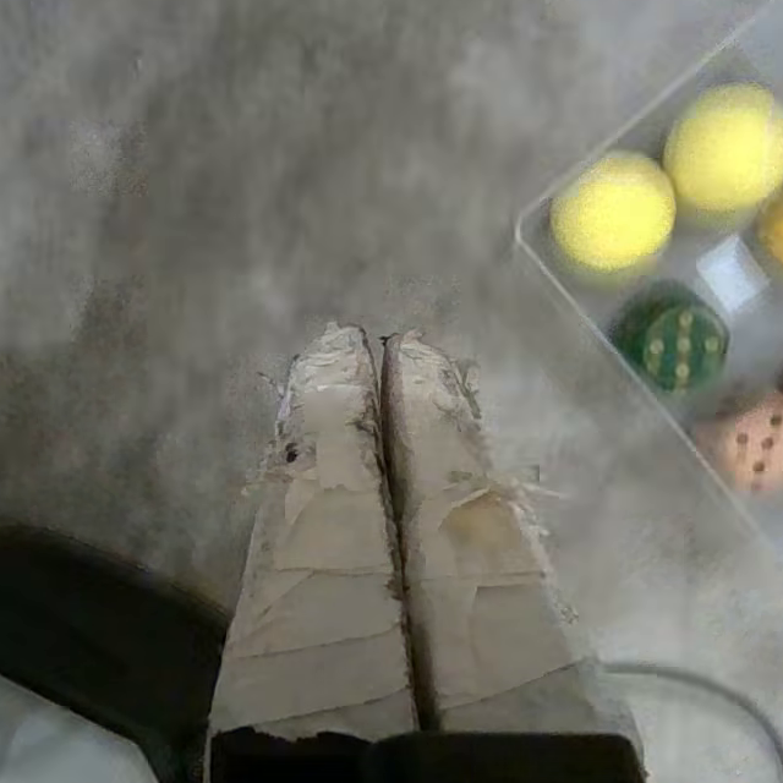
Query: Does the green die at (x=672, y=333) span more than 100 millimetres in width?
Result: no
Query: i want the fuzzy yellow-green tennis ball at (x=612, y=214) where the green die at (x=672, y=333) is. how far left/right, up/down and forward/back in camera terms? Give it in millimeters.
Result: 43 to the right, then 61 down, then 23 forward
